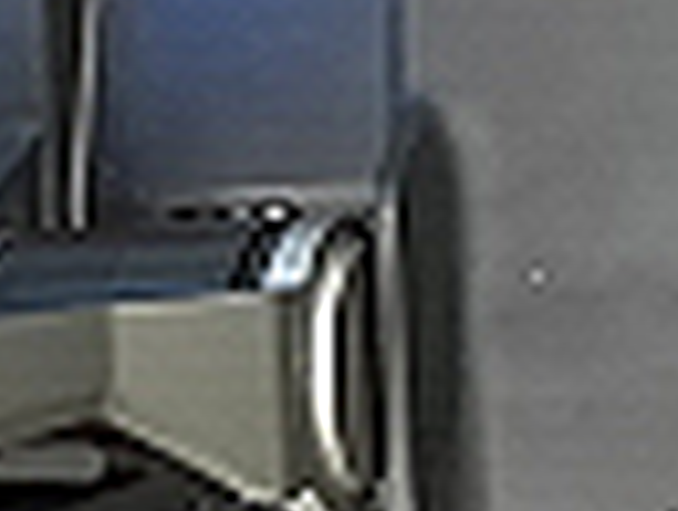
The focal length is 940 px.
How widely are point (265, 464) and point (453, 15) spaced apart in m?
0.241

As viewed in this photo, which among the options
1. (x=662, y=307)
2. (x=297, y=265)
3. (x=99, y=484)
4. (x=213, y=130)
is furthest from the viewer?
(x=213, y=130)

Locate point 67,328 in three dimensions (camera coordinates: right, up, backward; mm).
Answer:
(-70, -19, -258)

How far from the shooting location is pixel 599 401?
421 mm

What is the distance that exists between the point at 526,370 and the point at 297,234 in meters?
0.134

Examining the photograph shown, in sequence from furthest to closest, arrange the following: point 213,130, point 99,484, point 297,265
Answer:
point 213,130
point 297,265
point 99,484

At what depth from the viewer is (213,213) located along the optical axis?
456mm

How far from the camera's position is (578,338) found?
1.390ft

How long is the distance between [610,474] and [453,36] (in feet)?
0.710

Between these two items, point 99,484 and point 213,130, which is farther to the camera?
point 213,130

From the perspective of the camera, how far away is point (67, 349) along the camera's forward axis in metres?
0.256

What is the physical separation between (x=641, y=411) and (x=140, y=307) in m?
0.239

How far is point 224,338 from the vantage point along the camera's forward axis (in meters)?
0.307

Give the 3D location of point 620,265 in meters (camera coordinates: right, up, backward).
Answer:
(0.129, -0.005, -0.421)

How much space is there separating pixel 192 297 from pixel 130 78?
0.840 feet

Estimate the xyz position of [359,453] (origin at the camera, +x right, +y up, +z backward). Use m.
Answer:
(0.008, -0.075, -0.357)

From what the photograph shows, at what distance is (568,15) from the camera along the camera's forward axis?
434 millimetres

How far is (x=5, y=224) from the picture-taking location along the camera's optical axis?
48.3 cm

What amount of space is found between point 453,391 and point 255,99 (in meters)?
0.217

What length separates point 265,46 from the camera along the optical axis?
1.733 ft

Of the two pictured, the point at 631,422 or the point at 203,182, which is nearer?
the point at 631,422

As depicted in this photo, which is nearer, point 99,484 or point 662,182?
point 99,484

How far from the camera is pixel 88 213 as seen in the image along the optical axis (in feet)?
1.644
